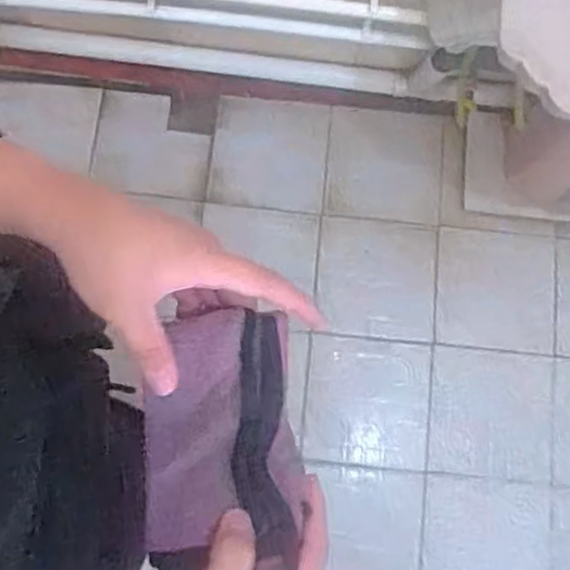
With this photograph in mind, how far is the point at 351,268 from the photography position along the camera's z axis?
1395mm

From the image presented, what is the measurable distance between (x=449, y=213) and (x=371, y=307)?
0.249 m

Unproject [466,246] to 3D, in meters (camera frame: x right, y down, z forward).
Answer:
(0.366, -0.081, 1.386)

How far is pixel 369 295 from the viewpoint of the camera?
1.383 metres

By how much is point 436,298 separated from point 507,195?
0.254 metres

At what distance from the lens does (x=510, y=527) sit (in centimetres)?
132.3

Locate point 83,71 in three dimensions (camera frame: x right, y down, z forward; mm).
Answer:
(-411, -439, 1388)

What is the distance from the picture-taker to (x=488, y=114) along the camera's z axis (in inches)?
53.76

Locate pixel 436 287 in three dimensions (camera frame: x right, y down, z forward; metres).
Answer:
(0.303, 0.002, 1.378)

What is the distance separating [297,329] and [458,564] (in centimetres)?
52.1

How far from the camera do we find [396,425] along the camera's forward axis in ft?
4.470

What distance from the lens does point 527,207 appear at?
1.374 m

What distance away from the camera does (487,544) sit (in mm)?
1316

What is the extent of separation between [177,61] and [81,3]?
0.243 meters

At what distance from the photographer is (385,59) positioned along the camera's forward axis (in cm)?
134.9

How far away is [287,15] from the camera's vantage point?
3.852 ft

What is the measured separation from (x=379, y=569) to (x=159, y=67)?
1.057 metres

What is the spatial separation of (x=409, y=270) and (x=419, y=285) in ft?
0.119
